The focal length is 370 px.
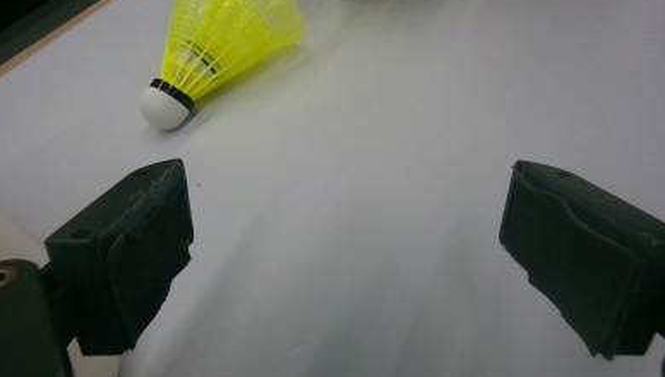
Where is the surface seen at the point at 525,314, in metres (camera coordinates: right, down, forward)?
(0.062, 0.041, 0.121)

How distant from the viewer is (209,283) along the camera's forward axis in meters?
0.152

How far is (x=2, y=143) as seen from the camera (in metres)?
0.258

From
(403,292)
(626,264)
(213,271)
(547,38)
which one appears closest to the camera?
(626,264)

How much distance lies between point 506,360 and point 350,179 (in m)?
0.093

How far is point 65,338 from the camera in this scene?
0.064 metres

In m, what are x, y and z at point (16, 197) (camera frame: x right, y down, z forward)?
(-0.188, 0.006, 0.214)

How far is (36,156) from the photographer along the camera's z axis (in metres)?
0.238

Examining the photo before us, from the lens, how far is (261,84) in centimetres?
23.7

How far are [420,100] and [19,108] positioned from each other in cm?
31.0

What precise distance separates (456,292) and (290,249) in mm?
66

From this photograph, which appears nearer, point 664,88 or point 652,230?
point 652,230

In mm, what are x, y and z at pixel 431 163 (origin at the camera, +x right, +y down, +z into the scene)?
(44, -11, 169)

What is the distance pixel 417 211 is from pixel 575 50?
0.428 ft

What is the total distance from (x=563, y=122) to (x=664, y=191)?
46 mm

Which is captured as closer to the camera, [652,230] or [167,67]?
[652,230]

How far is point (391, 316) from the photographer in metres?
0.129

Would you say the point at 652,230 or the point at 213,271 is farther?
the point at 213,271

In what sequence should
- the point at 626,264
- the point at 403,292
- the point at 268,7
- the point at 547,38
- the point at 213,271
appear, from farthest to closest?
the point at 268,7 > the point at 547,38 > the point at 213,271 > the point at 403,292 > the point at 626,264

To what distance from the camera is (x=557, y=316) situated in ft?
0.392

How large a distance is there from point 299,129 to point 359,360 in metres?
0.123

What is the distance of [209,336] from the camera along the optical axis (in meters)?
0.137

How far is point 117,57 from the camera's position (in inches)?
12.17
